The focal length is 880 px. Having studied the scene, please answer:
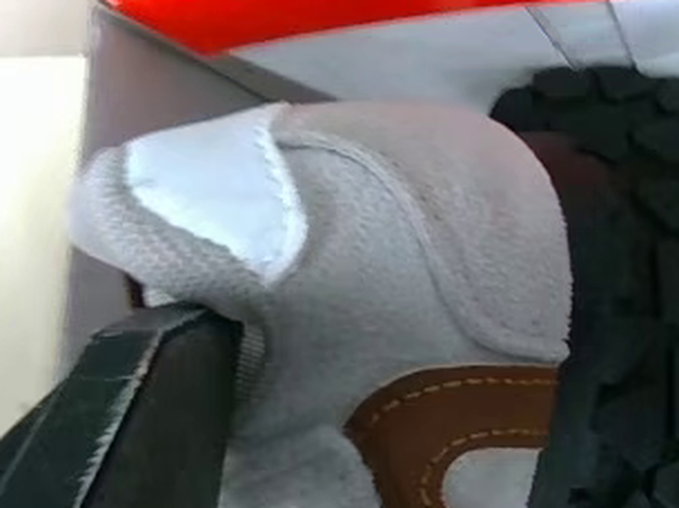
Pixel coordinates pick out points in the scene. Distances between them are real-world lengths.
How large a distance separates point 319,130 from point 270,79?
8.5 cm

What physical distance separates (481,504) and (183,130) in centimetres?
5.9

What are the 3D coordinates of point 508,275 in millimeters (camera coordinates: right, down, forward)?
(20, 2, 101)

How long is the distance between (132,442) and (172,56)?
11.1 cm

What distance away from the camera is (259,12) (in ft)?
0.498

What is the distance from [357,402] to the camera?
104mm

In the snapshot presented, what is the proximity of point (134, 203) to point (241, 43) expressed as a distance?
0.076 m

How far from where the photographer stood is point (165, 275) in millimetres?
92

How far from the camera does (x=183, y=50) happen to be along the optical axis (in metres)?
0.166

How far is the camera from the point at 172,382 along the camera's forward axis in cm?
7.7

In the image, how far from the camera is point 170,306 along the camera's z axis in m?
0.093

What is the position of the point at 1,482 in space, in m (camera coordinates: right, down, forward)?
(-0.024, 0.016, 0.064)

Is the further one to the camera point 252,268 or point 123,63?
point 123,63

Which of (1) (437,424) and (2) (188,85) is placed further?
(2) (188,85)

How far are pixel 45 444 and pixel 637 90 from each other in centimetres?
11.9

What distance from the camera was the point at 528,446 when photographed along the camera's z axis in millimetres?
110

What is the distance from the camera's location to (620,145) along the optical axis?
0.473ft

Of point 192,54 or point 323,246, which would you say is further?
point 192,54

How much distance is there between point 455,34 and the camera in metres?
0.151

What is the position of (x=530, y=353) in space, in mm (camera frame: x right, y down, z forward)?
(23, 12, 105)
